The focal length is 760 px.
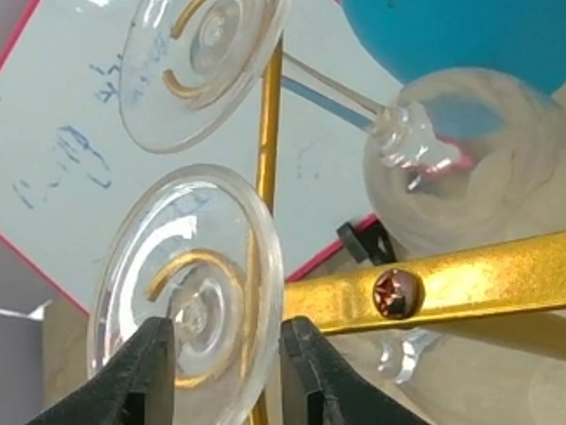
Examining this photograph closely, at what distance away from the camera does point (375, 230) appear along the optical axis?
575mm

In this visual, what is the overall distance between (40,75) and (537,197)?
46.2 centimetres

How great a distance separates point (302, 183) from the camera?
1.876 ft

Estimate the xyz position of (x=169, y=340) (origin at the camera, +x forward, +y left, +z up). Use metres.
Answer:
(0.128, 0.020, -0.022)

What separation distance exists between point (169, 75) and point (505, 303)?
0.359 feet

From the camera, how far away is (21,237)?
0.709m

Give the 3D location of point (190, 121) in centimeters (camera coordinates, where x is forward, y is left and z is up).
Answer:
(18.5, 2.3, 2.2)

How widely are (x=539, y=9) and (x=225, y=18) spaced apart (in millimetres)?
135

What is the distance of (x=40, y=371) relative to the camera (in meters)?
1.063

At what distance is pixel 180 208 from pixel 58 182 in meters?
0.519

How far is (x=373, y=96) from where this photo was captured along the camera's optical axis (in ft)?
1.696

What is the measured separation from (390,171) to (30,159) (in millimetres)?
474

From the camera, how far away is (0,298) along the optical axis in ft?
3.363

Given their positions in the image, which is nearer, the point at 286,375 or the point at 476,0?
the point at 286,375

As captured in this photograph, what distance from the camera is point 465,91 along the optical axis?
0.246 metres

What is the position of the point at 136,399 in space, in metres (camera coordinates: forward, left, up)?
(0.098, 0.019, -0.025)

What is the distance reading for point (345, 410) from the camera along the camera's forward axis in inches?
3.72

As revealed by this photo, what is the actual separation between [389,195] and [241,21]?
3.91 inches

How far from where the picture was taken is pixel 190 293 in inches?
6.35
